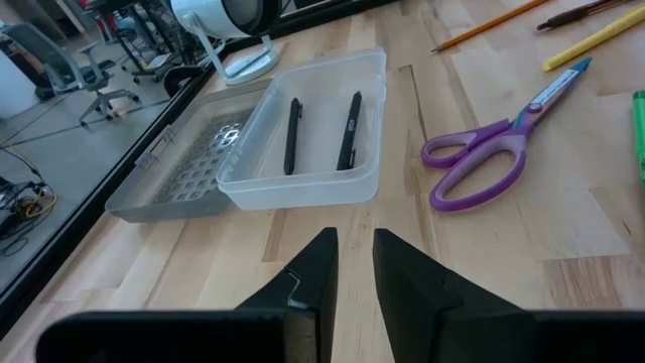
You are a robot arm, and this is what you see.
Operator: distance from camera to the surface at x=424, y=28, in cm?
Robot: 47
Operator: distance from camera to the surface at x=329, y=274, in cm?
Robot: 7
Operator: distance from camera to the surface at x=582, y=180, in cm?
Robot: 21
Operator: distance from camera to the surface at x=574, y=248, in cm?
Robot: 18
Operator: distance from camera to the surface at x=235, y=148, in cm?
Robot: 31
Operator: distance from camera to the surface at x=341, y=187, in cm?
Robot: 25
